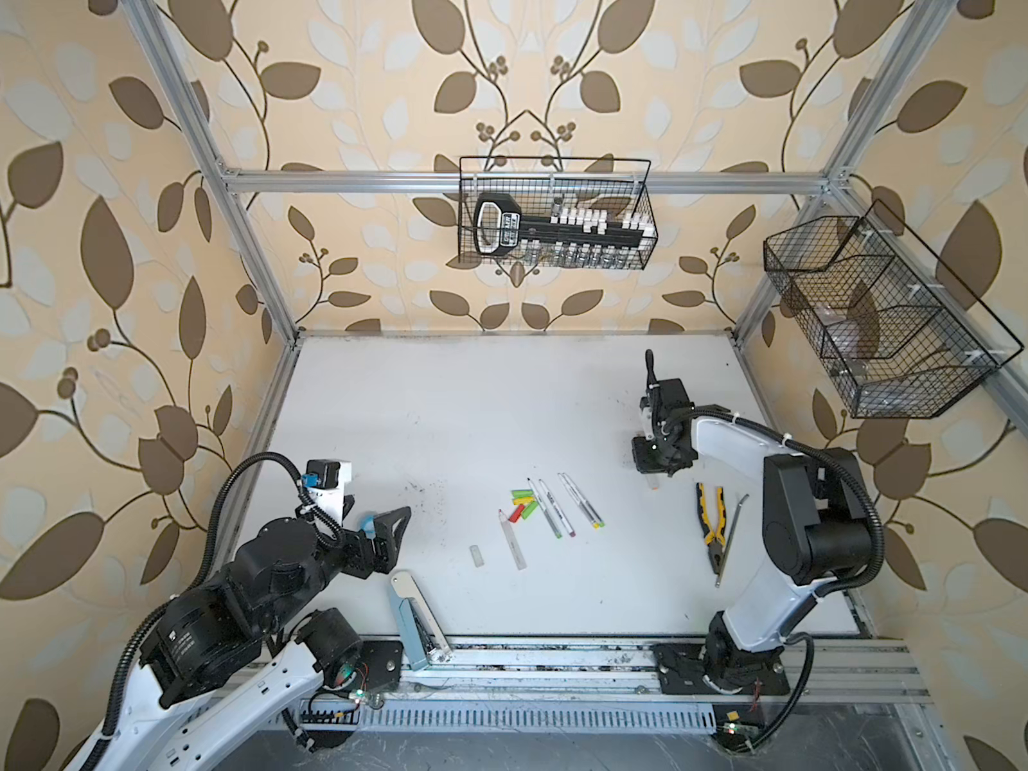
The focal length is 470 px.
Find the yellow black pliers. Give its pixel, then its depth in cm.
(717, 539), 86.7 cm
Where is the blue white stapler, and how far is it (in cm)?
(425, 644), 75.5 cm
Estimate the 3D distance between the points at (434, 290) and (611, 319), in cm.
46.5
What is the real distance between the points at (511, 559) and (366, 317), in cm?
71.5
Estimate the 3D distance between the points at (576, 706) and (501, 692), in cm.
11.5
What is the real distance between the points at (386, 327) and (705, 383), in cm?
81.9
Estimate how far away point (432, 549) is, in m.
0.89
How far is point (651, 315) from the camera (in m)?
1.23
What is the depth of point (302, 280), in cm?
116.3
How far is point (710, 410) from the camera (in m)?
0.71
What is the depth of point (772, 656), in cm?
64.6
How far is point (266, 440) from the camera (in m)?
1.07
